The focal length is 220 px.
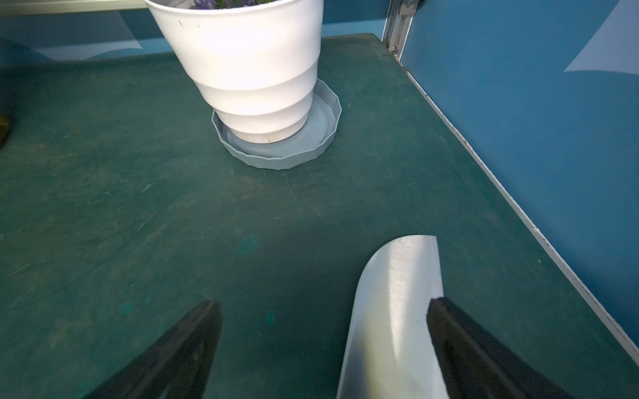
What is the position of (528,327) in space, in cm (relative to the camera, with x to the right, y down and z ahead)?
(15.4, 9.2, 16.4)

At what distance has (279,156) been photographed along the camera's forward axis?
22.8 cm

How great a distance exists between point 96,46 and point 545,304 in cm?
59.3

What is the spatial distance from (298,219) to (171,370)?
13.7 centimetres

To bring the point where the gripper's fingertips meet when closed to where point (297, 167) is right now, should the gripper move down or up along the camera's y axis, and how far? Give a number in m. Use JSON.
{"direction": "up", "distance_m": 0.075}

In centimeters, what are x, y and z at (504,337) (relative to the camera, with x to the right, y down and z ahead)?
(13.2, 9.6, 15.9)

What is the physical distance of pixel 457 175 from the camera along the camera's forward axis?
0.242 m

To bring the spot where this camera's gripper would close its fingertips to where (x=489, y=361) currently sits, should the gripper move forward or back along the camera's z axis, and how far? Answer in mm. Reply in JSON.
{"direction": "back", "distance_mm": 37}

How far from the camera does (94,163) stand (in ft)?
0.742

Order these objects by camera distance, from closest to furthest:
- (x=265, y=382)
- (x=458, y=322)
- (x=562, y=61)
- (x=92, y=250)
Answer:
(x=458, y=322) < (x=265, y=382) < (x=92, y=250) < (x=562, y=61)

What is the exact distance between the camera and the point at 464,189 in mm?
232

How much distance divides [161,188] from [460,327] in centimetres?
24.5

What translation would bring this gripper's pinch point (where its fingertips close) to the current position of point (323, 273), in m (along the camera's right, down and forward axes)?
(0.004, 0.009, 0.081)

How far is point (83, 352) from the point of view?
141 mm

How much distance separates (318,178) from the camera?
0.229 meters

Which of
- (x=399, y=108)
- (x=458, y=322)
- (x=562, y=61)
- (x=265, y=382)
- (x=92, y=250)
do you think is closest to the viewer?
(x=458, y=322)

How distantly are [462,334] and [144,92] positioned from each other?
391 millimetres

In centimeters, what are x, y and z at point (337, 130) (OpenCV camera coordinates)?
(2.3, -7.0, 26.9)

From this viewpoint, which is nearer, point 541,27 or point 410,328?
point 410,328

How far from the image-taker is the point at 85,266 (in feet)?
0.559

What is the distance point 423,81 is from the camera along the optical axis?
0.399m

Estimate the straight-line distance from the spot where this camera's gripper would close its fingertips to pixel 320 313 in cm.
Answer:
7.2

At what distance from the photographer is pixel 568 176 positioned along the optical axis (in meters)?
0.218

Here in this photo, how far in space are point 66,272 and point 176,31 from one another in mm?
183

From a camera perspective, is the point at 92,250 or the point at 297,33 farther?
the point at 92,250

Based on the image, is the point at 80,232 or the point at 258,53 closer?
the point at 258,53
